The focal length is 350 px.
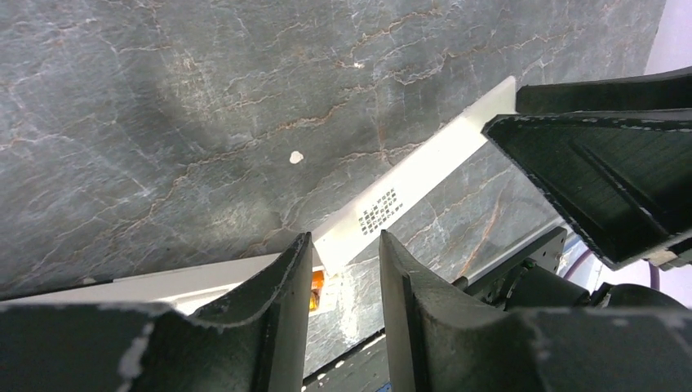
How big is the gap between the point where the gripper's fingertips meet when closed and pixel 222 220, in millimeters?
58

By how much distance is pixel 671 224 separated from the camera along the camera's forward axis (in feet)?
0.451

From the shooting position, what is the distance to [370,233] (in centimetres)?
16.2

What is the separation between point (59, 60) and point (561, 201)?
196 mm

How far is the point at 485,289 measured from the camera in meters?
0.327

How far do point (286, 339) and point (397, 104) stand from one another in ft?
0.480

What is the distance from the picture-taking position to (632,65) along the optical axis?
0.386 metres

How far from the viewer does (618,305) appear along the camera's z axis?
28.8 centimetres

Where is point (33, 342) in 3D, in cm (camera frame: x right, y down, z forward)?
(-2.9, 1.3, 3.2)

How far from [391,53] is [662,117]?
0.118 meters

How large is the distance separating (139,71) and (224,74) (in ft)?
0.097

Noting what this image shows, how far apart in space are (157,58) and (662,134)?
7.37 inches

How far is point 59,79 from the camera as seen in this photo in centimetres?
11.0

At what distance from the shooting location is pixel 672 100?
6.72 inches

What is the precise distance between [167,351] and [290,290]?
0.182 feet

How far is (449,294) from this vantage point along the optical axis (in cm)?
8.5

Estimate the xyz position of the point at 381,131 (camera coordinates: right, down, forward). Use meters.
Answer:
(0.017, -0.037, 0.198)

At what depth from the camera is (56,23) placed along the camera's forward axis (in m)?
0.105

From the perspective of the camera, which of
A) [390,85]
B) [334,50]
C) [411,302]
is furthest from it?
[390,85]

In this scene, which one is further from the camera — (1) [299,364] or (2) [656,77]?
(2) [656,77]

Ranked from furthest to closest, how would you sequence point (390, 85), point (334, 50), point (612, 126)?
point (390, 85) > point (334, 50) > point (612, 126)

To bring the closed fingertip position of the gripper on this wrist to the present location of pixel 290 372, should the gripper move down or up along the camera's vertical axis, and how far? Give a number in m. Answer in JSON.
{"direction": "down", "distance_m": 0.029}

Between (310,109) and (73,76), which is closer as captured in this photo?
(73,76)

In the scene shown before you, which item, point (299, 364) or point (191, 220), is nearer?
point (299, 364)

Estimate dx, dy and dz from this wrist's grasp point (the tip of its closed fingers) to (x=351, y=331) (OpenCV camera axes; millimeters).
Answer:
(2, 74, 93)

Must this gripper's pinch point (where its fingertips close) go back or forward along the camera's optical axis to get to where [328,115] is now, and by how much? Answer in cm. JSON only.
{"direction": "forward", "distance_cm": 2.4}

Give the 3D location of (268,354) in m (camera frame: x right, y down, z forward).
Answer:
(-0.017, 0.032, 0.070)
